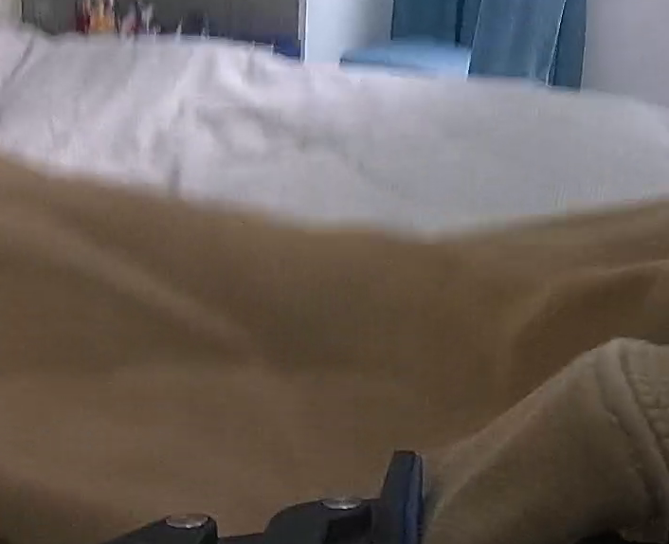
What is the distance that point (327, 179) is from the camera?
0.547 meters

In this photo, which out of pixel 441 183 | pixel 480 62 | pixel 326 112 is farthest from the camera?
pixel 480 62

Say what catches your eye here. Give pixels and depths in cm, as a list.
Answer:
- white bed (352, 130): 64.5 cm

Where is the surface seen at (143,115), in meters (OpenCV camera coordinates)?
(-0.193, -0.156, 0.683)

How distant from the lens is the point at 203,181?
53.8 centimetres

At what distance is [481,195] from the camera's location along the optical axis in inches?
20.49

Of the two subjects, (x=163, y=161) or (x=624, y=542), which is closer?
(x=624, y=542)

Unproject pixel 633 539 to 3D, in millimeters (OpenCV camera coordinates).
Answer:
(40, 37, 87)

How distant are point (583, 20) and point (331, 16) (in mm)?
877

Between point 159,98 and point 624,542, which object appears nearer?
point 624,542

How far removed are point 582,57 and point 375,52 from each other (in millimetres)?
724

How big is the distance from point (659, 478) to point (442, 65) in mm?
1786

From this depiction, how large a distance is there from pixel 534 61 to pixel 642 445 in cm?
180.1

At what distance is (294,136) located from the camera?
0.628 metres

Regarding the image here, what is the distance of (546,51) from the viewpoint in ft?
5.756

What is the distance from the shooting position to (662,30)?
2.046 metres

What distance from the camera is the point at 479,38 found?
63.13 inches

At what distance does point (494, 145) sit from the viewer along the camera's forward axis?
61.9 cm
